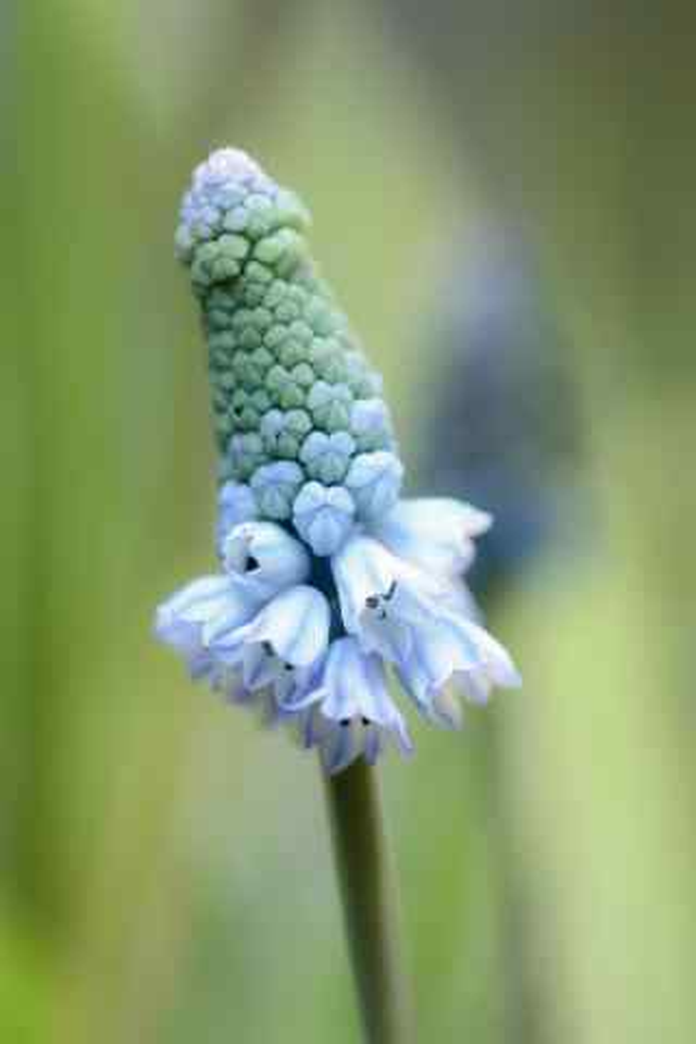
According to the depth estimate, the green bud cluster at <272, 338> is 13.8 cm from the camera.
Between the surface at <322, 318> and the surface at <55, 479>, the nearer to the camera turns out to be the surface at <322, 318>.
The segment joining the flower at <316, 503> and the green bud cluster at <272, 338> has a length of 1.0 cm.
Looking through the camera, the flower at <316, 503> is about 13.9 cm away.
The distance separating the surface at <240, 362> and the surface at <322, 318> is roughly 0.5 cm.
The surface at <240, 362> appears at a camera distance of 13.9 cm.
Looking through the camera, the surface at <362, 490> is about 14.1 cm away.
